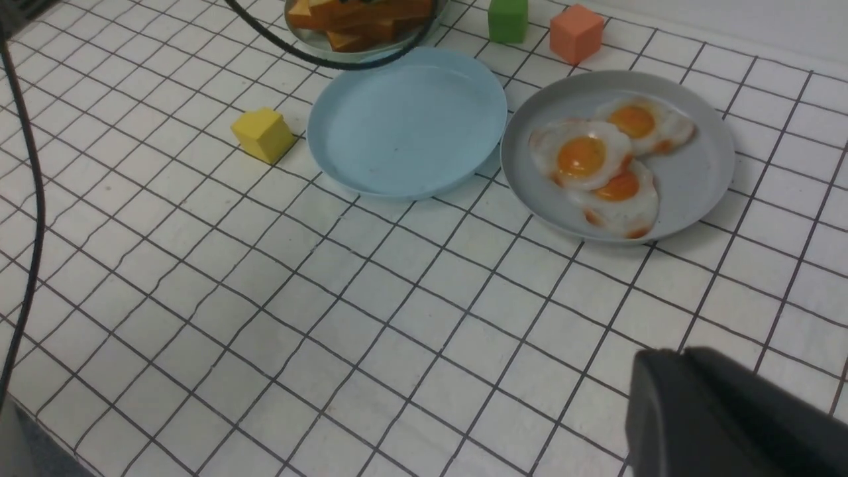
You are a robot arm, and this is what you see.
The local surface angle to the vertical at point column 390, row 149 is 90°.
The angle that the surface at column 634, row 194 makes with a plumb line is 78°.
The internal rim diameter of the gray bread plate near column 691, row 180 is 17 cm.
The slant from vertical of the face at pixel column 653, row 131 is 85°.
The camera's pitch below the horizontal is 55°.
